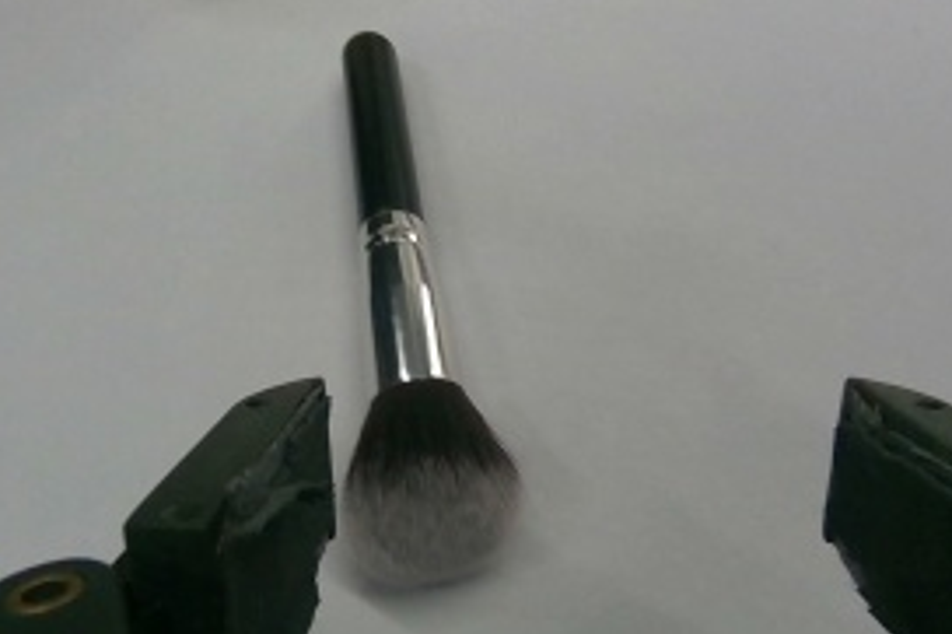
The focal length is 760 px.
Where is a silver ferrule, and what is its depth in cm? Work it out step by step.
Location: (393, 243)
Endpoints: (371, 301), (433, 292)
Span in the image = √((433 - 371)² + (301 - 292)²) = 63 px
Real span ≈ 1.5 cm
Depth = focal length × real span / span in the image = 760 × 1.5 / 63 = 18.1 cm
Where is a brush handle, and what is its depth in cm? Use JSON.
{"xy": [372, 89], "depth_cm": 21.3}
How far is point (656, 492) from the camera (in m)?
0.166
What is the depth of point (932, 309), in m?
0.185
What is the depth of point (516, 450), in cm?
17.2
